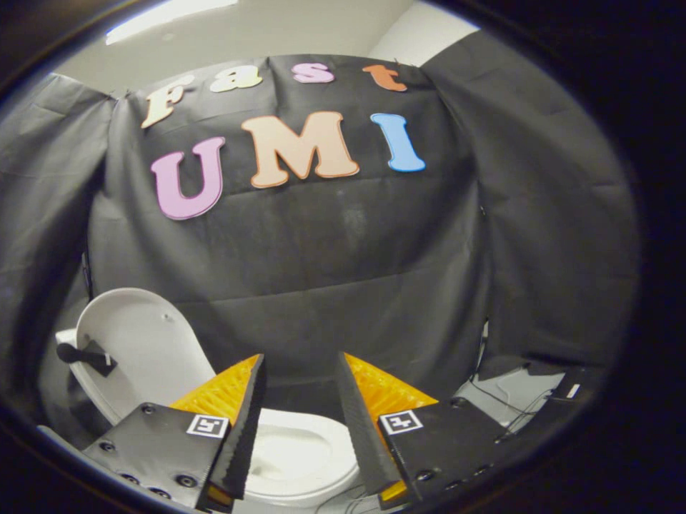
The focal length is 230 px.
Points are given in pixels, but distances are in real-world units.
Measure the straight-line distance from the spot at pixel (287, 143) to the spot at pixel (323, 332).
About 70.3cm.
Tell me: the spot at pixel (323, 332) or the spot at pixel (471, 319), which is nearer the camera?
The spot at pixel (323, 332).
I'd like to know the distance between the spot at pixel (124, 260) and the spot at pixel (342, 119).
About 96.3cm.
